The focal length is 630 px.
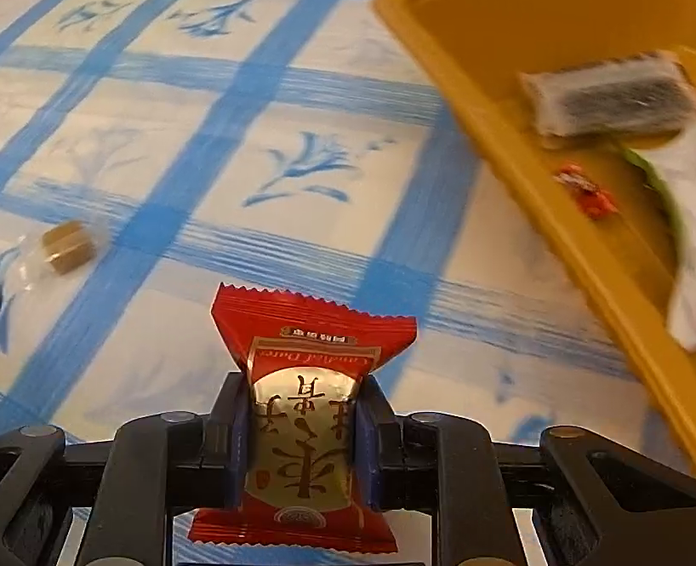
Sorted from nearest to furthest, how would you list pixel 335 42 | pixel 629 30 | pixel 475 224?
pixel 475 224 → pixel 629 30 → pixel 335 42

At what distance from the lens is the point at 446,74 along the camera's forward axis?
0.21m

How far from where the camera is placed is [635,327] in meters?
0.15

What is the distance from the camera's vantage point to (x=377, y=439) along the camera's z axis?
102 mm

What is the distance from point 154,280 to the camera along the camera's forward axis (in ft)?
0.85

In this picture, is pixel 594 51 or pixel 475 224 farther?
pixel 594 51

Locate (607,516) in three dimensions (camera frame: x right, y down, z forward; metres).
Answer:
(0.031, 0.028, 0.068)

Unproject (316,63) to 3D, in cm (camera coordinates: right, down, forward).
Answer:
(-1.7, -12.0, 33.5)

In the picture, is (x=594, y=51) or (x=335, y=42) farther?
(x=335, y=42)

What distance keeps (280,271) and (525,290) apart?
0.317ft

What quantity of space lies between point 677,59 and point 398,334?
0.770ft

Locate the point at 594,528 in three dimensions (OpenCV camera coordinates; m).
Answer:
(0.029, 0.029, 0.067)

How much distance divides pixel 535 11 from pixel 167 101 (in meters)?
0.20

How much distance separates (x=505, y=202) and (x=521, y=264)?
0.03 metres

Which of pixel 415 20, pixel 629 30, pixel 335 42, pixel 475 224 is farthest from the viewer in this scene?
pixel 335 42

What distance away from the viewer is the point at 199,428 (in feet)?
0.32

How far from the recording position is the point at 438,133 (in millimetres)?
292

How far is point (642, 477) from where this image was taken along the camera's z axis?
0.08 m

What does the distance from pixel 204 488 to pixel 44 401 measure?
0.17 m

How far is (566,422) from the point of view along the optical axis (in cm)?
20.3

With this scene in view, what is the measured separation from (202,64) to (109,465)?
1.033 ft

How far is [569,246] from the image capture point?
0.17 meters
